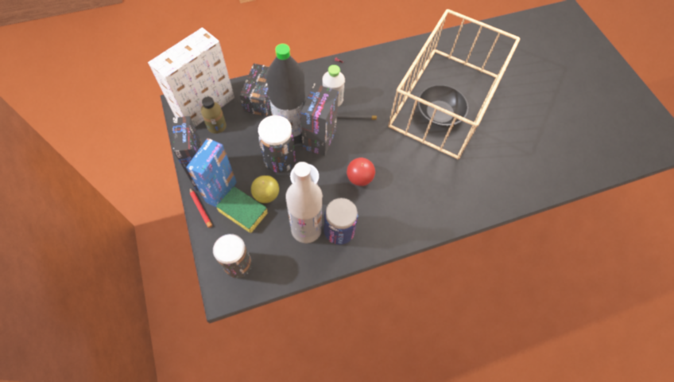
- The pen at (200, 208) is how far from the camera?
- 106.8 cm
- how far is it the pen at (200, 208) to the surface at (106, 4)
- 200.2 cm
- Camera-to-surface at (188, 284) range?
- 174.8 cm
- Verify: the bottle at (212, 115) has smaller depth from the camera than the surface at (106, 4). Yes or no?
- Yes
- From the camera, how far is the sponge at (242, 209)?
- 104.9 cm
